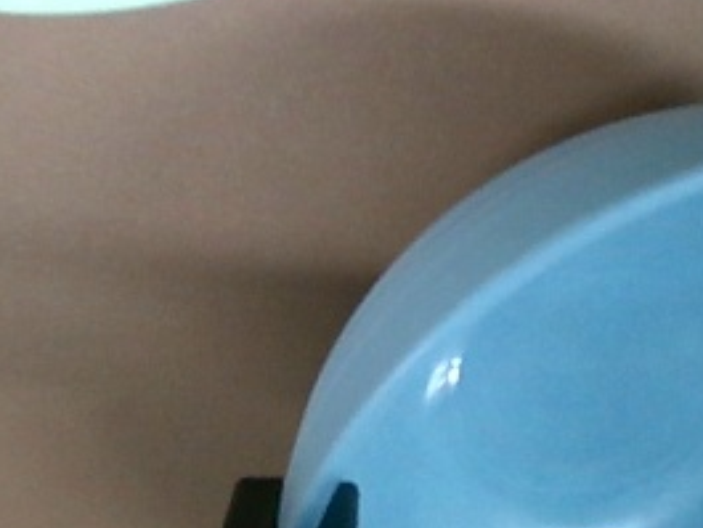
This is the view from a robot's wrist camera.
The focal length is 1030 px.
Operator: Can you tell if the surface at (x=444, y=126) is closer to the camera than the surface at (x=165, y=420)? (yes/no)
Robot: Yes.
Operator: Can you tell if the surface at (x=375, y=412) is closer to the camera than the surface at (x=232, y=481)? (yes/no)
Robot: Yes.
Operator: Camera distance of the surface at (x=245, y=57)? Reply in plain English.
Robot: The camera is 18.0 cm from the surface at (x=245, y=57).
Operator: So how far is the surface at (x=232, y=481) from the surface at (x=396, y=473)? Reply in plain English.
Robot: Close to 5.0 cm.
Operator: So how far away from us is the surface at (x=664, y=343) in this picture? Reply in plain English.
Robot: Around 19.1 cm.
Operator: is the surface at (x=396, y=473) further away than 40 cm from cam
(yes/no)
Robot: No.
